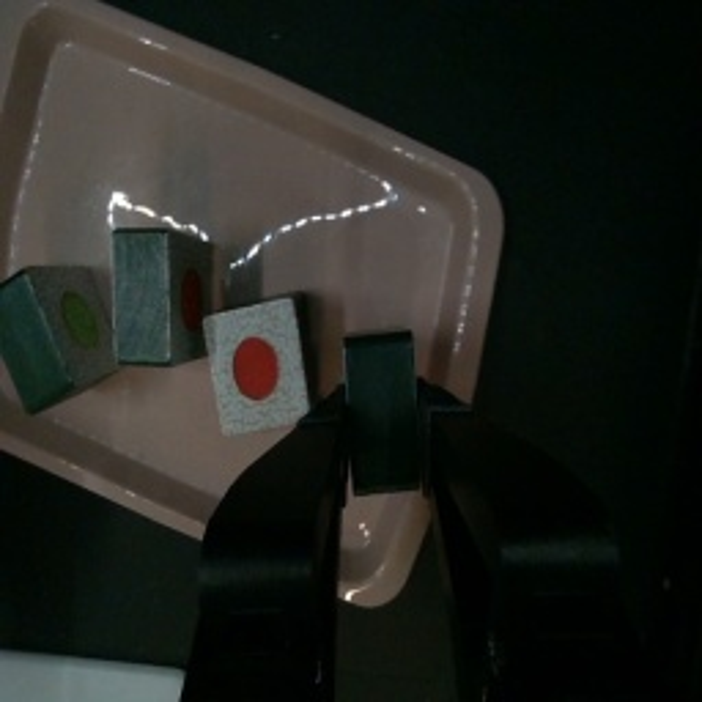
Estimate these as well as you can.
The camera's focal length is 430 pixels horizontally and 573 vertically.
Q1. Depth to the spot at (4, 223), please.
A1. 19.9 centimeters

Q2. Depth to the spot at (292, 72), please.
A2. 18.7 centimeters

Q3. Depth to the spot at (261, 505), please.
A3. 7.9 centimeters

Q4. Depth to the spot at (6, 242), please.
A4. 20.3 centimeters

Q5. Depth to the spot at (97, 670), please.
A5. 21.2 centimeters

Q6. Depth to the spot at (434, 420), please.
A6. 11.1 centimeters

